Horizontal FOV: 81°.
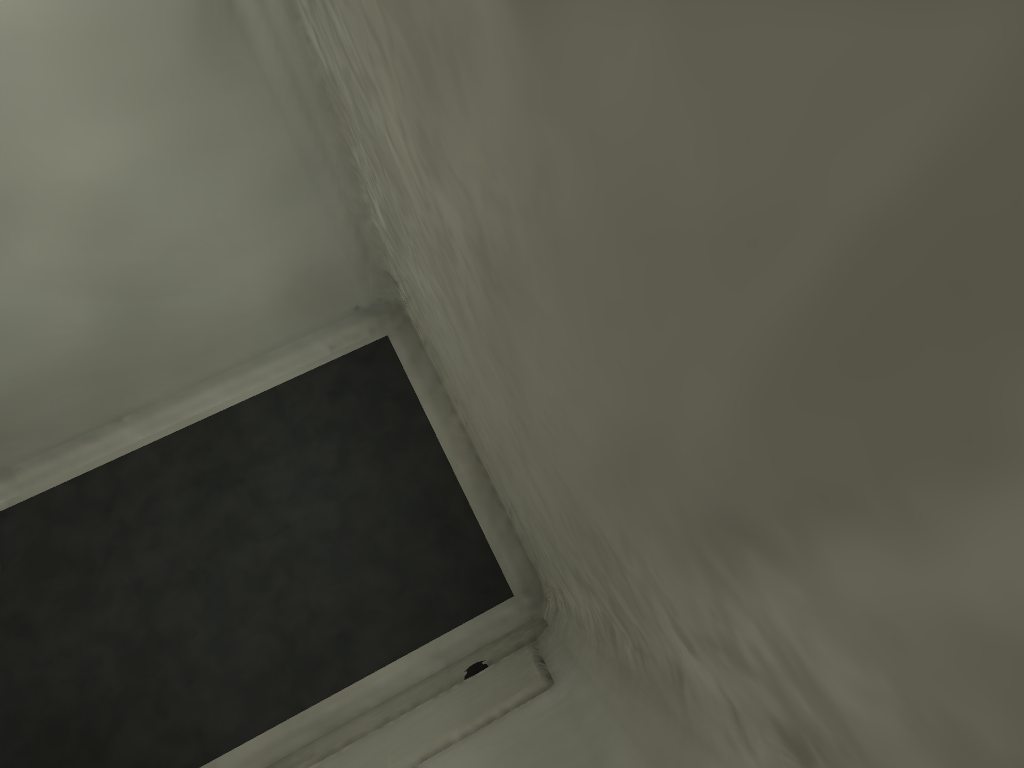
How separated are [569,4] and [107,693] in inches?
47.19

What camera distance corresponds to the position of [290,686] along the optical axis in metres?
0.953

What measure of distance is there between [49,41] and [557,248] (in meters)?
0.518

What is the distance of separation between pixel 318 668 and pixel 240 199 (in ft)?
2.379

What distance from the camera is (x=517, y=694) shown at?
55.5cm

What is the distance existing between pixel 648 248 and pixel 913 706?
3.52 inches

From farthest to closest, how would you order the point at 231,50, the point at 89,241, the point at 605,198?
the point at 89,241 → the point at 231,50 → the point at 605,198

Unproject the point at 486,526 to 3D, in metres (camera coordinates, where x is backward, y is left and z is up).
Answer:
(-1.028, 0.044, -0.246)

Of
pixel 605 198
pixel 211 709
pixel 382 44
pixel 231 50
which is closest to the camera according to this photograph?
pixel 605 198

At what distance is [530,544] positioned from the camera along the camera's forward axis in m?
0.813

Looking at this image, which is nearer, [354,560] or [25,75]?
[25,75]

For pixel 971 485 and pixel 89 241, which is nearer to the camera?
pixel 971 485

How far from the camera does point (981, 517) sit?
0.220ft

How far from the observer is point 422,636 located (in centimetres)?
98.0

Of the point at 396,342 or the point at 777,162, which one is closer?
the point at 777,162

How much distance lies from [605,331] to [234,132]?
599 mm

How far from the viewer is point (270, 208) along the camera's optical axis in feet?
2.405

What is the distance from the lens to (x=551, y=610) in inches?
33.61

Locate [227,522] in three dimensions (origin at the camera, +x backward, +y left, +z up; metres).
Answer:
(-1.018, 0.486, -0.237)

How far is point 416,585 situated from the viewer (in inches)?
39.39

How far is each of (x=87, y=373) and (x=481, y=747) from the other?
765 mm

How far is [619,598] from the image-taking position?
32.5cm

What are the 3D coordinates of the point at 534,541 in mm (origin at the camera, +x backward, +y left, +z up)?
(-719, -27, -190)
